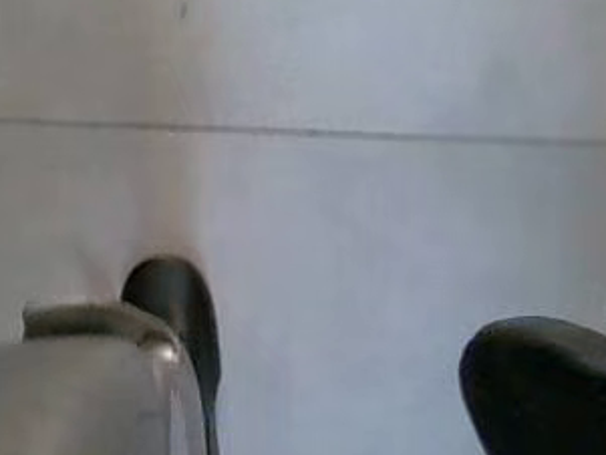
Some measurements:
Question: Tell me how far into the scene point <347, 250> sits, measured from the camera.
A: 29.7 centimetres B: 60.4 centimetres
Answer: B

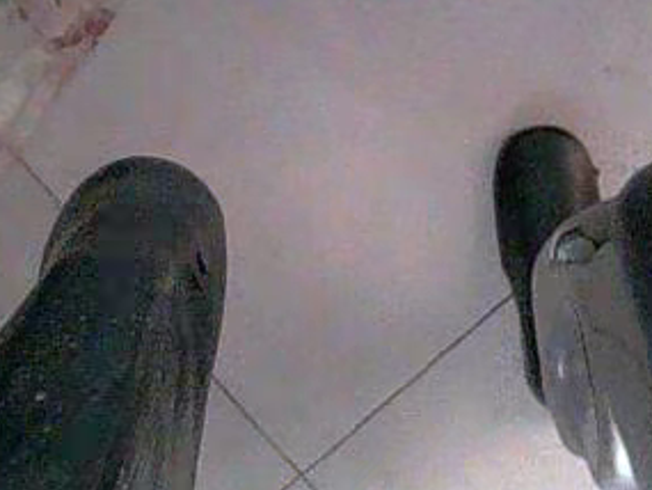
Question: Tell me how far into the scene point <412, 445> sits, measured from the camera.
A: 41.8 centimetres B: 67.2 centimetres C: 26.0 centimetres
Answer: B

